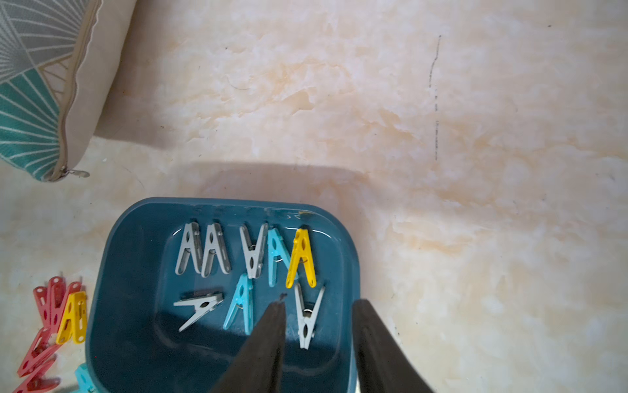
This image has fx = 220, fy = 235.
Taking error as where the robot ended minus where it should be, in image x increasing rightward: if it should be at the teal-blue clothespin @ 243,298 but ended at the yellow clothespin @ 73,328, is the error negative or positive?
negative
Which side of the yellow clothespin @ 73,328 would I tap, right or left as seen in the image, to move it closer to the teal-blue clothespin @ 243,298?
left
